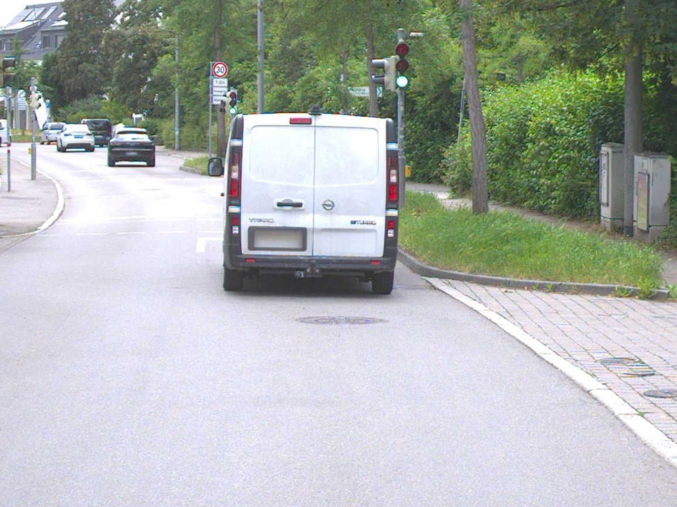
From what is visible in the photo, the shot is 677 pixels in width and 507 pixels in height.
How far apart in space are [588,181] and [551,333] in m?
19.9

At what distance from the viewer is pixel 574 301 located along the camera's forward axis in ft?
67.5

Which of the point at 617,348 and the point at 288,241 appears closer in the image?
the point at 617,348

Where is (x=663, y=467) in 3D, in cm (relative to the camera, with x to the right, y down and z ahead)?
(163, 107, 1013)

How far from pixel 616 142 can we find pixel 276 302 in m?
15.7

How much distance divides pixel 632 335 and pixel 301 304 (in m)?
3.94

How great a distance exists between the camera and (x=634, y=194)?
33.6 meters

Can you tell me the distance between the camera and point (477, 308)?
1967cm

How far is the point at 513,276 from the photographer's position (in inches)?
910

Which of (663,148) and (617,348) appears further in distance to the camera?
(663,148)

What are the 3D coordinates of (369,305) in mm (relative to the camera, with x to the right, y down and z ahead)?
(305, 510, 19996)

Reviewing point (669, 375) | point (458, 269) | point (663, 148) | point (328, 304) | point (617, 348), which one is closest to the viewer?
point (669, 375)

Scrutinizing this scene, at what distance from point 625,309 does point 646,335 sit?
2.65m

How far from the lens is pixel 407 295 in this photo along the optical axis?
21.3 metres

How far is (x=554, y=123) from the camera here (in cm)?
3867

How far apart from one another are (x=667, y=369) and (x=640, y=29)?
1647 centimetres

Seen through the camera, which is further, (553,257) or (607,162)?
(607,162)

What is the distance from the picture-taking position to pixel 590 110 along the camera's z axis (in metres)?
37.2

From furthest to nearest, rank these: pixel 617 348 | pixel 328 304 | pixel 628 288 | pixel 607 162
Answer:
1. pixel 607 162
2. pixel 628 288
3. pixel 328 304
4. pixel 617 348

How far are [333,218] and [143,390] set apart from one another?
7.91 meters

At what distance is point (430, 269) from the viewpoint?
999 inches

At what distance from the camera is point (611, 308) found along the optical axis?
19.9m

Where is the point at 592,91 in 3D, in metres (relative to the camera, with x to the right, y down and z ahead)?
(4.69, -2.97, 37.11)
